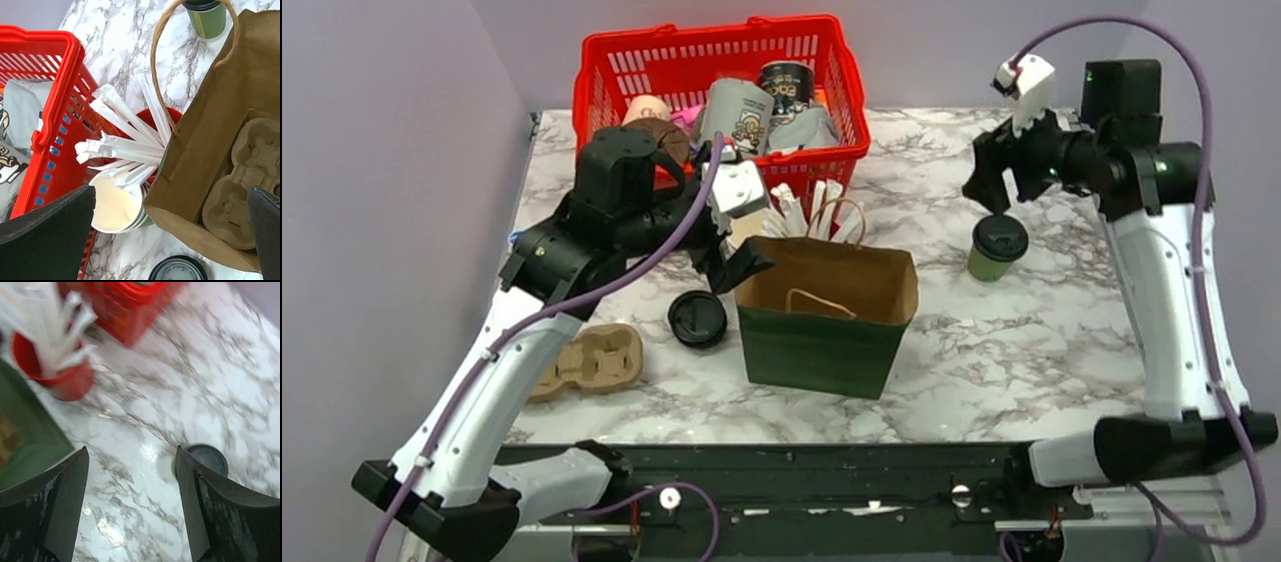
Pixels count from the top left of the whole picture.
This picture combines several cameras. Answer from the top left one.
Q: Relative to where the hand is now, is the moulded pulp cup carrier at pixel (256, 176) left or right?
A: right
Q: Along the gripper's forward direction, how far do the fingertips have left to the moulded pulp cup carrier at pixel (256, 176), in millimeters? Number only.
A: 176
